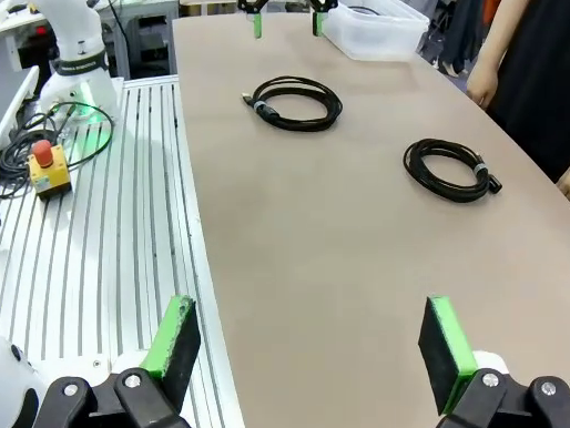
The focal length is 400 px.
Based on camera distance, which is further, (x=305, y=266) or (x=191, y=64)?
(x=191, y=64)

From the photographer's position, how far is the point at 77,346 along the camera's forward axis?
0.49 meters

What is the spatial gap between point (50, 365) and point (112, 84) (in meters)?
0.71

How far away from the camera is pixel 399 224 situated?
491 mm

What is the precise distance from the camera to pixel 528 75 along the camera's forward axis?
73.3 centimetres

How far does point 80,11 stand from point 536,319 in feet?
3.24

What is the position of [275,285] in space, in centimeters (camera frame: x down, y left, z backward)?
(7.4, 1.0, -41.3)

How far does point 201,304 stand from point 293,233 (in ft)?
0.61

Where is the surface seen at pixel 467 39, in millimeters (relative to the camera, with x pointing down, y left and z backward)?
(-1505, -1533, -2947)

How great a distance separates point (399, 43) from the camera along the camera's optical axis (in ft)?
2.73

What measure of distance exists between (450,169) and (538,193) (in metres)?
0.16

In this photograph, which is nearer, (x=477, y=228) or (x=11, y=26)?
(x=477, y=228)

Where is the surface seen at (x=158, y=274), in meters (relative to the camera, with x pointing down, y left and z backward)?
(0.090, 0.193, -0.585)

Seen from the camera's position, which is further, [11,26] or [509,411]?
[11,26]

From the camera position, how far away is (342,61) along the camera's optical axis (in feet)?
2.77

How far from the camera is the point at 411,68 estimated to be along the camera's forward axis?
2.853ft

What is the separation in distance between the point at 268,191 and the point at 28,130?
686 mm

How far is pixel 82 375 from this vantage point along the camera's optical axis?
44.5cm

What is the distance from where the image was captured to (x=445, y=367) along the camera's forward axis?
10.8 cm

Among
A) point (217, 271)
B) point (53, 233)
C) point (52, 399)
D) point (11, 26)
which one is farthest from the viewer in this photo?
point (11, 26)

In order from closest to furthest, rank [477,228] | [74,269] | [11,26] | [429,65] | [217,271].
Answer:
[217,271]
[477,228]
[74,269]
[429,65]
[11,26]

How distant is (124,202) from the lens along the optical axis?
0.69m

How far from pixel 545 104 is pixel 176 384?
2.927 feet
